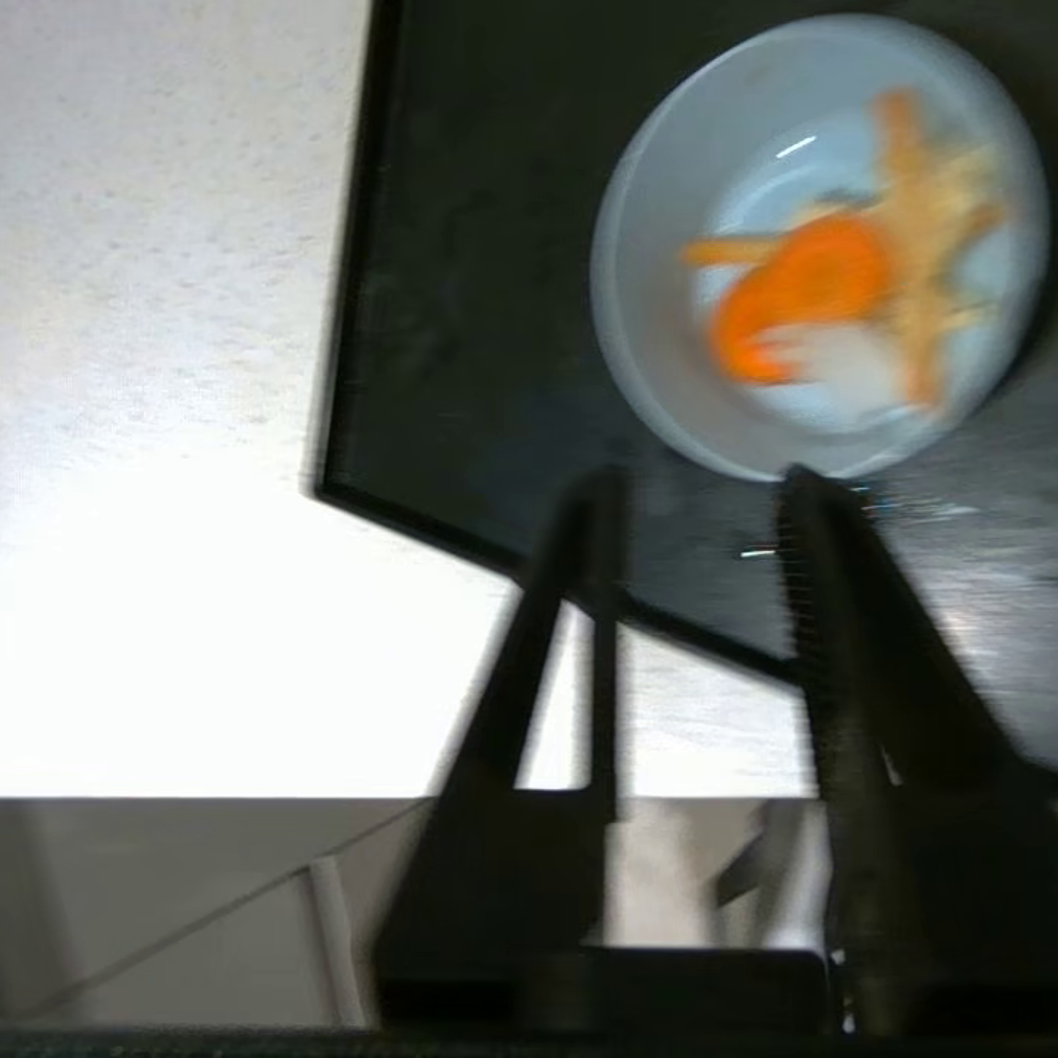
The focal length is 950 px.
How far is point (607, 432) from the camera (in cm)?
36.5
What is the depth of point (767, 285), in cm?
29.4
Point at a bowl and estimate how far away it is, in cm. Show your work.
Location: (753, 144)
Edges: (592, 247), (1048, 247)
Size in the image = 1048 − 592 = 456 px
Real size ≈ 13.9 cm
Depth = focal length × real size / size in the image = 950 × 13.9 / 456 = 29.0 cm
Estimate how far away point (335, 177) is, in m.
0.42
